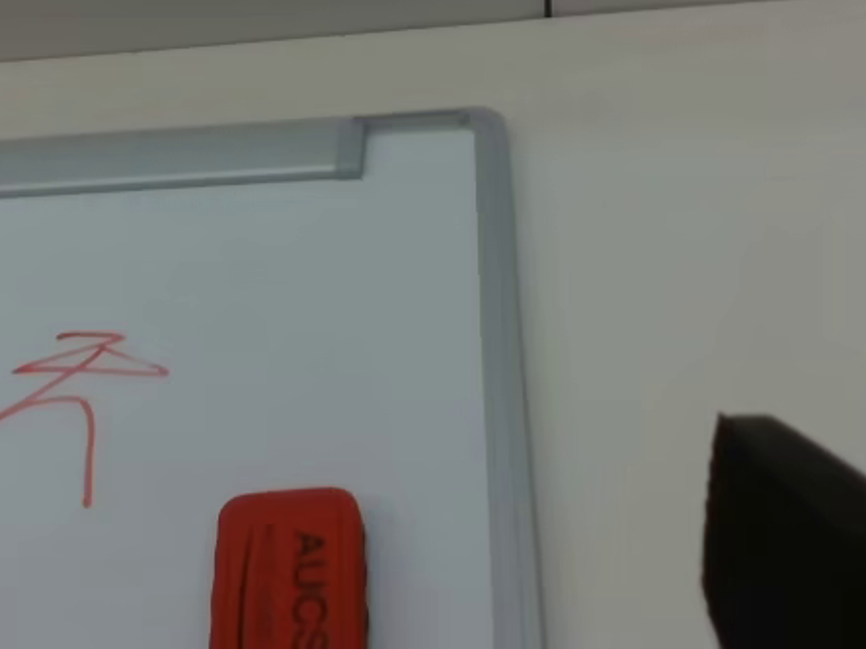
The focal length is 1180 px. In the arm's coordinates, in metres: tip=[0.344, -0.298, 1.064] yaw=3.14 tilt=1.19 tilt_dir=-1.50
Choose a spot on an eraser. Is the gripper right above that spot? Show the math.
Eraser: at (293, 579)
Spot straight below the gripper: below the picture
Error right in the picture ~ -0.042 m
Error up in the picture ~ 0.148 m
Picture right, in the arm's axes = (cos(yaw), sin(yaw)) = (cos(3.14), sin(3.14)) = (-1.000, 0.002)
Picture up, in the arm's axes = (-sin(yaw), cos(yaw)) = (-0.002, -1.000)
Move = error right * picture right + error up * picture up = -0.042 * (-1.000, 0.002) + 0.148 * (-0.002, -1.000) = (0.042, -0.148) m
Goal = tip + move = (0.344, -0.298) + (0.042, -0.148) = (0.386, -0.446) m
Distance to move = sqrt(0.042**2 + (-0.148)**2) = 0.154 m
Lined up (within 0.02 m)? 0.154 >= 0.02, so no
